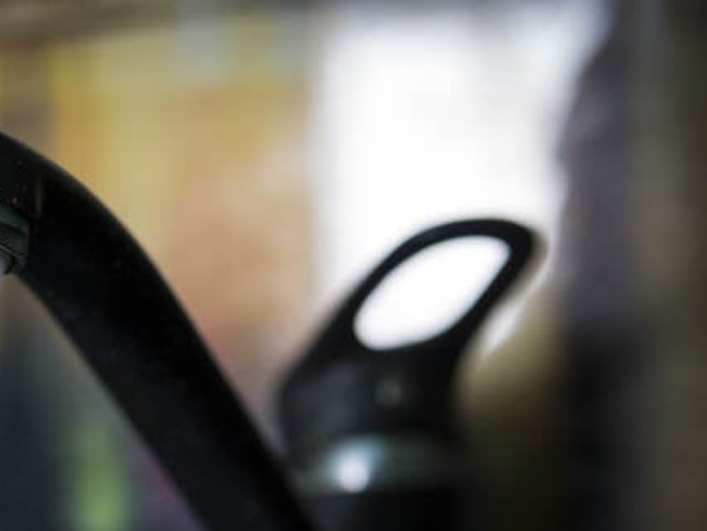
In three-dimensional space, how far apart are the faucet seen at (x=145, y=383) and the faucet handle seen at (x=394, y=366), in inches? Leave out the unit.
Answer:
4.4
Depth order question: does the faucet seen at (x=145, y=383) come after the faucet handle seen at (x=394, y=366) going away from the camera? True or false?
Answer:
False.
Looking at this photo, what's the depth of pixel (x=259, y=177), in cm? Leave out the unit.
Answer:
52.0
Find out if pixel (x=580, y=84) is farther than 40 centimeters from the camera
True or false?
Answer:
True.
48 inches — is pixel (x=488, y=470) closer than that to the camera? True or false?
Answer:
True.
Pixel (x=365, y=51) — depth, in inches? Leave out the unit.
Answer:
20.3
